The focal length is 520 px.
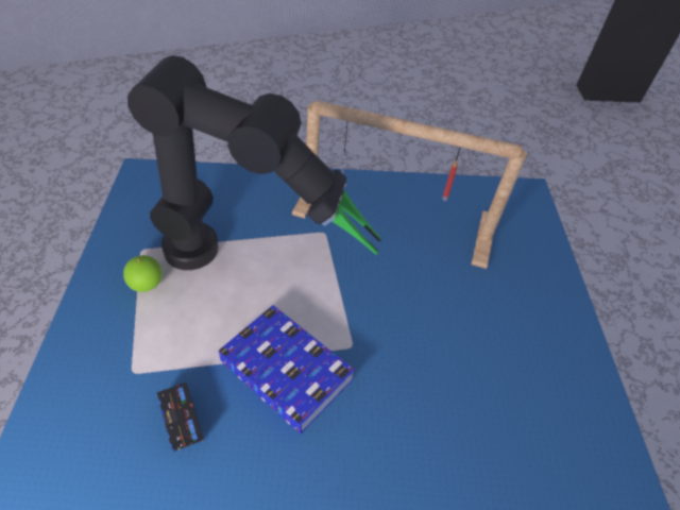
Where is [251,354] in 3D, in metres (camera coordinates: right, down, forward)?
(-0.151, 0.168, 0.879)

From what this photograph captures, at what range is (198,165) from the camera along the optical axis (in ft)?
4.093

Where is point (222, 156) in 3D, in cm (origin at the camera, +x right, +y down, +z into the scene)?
(-59.1, -49.4, 259.6)

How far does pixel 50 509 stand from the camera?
2.377 feet

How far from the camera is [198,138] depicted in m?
2.681

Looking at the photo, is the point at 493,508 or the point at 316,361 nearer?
the point at 493,508

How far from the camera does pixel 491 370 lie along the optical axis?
937 millimetres

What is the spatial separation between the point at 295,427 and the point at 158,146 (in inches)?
19.79

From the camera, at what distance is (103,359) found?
887 mm

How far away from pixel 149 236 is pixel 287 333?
0.398 m

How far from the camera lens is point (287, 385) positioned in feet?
2.781

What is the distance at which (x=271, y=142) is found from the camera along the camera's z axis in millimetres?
753

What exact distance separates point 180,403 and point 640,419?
164.1 cm

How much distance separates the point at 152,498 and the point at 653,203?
2.581 m

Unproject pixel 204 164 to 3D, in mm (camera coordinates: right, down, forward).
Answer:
(-329, -221, 1252)

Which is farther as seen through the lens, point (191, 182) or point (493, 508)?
point (191, 182)

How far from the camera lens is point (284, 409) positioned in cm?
82.1

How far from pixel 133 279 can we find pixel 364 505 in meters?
0.554

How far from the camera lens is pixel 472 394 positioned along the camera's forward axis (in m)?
0.903

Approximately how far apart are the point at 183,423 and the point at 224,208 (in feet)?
1.690
